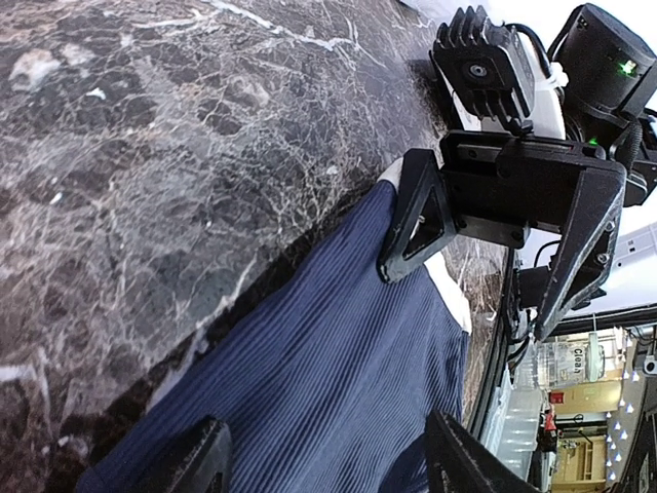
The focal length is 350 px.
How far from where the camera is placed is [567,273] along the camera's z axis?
0.118 m

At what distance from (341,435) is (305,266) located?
0.238ft

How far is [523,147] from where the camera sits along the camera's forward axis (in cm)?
16.4

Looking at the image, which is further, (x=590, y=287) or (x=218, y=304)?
(x=590, y=287)

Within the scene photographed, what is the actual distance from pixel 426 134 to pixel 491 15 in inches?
7.65

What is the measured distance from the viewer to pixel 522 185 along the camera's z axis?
170 mm

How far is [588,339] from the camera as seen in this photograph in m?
0.637

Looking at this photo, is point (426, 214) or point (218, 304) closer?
point (218, 304)

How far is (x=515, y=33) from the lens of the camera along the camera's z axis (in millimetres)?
109

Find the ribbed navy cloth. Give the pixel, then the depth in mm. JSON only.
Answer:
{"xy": [329, 380], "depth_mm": 131}

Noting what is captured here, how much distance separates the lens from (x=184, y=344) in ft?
0.321

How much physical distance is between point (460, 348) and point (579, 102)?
0.629 ft

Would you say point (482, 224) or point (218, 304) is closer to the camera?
point (218, 304)

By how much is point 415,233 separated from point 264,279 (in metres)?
0.120

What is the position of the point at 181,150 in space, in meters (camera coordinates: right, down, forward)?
(-0.046, -0.032, 0.108)

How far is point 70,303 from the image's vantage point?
0.242 ft

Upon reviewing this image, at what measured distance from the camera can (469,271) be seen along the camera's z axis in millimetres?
333

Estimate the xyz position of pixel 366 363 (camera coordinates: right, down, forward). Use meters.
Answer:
(0.021, 0.051, 0.150)
